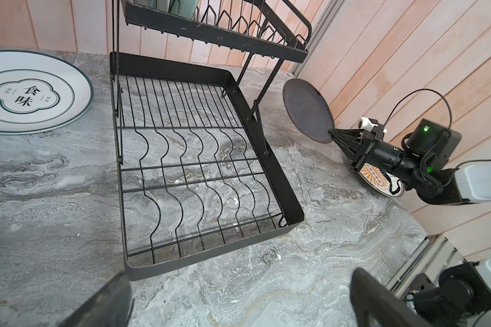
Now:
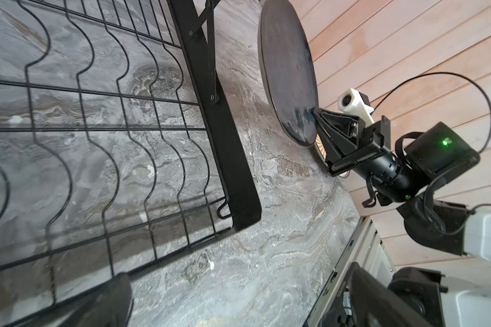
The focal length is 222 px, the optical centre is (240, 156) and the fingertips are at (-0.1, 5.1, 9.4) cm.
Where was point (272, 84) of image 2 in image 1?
[302, 128]
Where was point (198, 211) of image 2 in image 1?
[266, 223]
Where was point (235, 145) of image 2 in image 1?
[282, 177]
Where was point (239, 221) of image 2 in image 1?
[291, 223]
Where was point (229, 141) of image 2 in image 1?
[278, 176]
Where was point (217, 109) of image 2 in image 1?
[268, 159]
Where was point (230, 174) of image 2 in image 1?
[282, 198]
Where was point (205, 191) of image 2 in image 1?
[269, 211]
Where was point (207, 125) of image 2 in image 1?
[264, 170]
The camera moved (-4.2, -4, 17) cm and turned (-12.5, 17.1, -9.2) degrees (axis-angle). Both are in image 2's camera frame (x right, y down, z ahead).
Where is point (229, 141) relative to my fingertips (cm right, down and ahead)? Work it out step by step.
Match in image 1: (278, 176)
Lens distortion: small, but non-square pixels can throw off triangulation
Depth by eye ≈ 27.5 cm
Right of the camera ≈ -1.3 cm
Down from the camera ≈ -1.7 cm
Offset = (right, down, depth) − fingertips = (-1.3, -1.7, 27.5) − (-0.1, 5.1, 9.4) = (-1.2, -6.8, 18.1) cm
Is that point where the fingertips would close? no
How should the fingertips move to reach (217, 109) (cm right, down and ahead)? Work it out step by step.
Match in image 1: (268, 159)
Lens distortion: small, but non-square pixels can throw off triangulation
Depth by eye ≈ 28.6 cm
Right of the camera ≈ -2.9 cm
Down from the camera ≈ -5.6 cm
Offset = (right, down, depth) − fingertips = (-2.9, -5.6, 28.6) − (-0.1, 5.1, 9.4) = (-2.8, -10.7, 19.2) cm
Is that point where the fingertips would close? no
